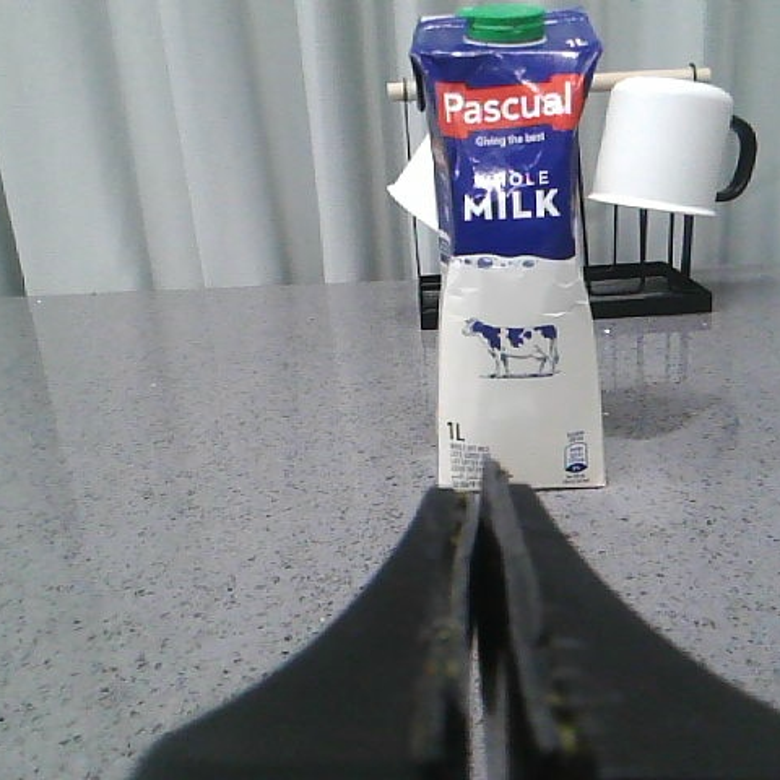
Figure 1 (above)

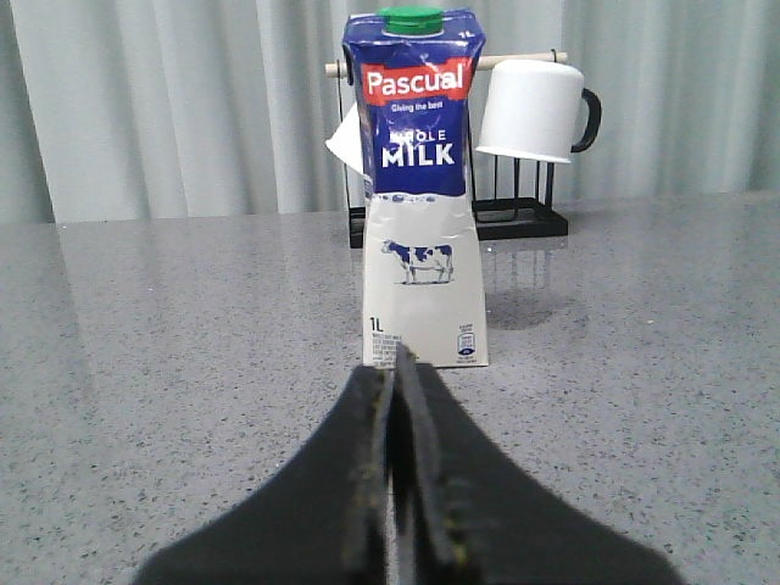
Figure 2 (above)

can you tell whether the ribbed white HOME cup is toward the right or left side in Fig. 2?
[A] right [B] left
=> [A]
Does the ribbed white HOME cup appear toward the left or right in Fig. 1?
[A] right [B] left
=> [A]
